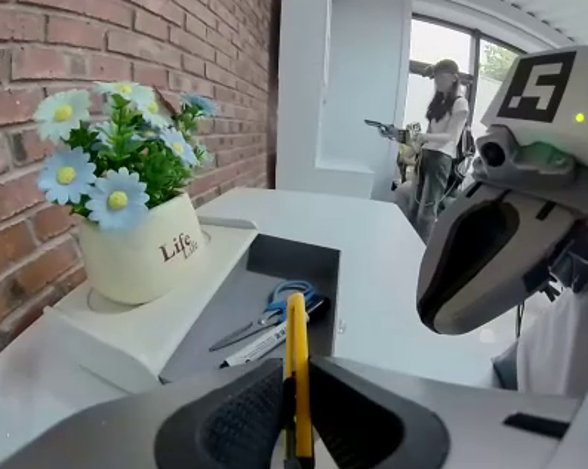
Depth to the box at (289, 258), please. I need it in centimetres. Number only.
33.9
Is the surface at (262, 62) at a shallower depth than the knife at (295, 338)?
No.
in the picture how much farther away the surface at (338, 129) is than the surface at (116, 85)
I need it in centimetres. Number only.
222.3
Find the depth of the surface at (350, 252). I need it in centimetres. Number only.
42.9
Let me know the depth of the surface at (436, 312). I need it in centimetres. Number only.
11.5
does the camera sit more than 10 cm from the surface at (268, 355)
Yes.
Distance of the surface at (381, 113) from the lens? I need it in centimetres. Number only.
222.0
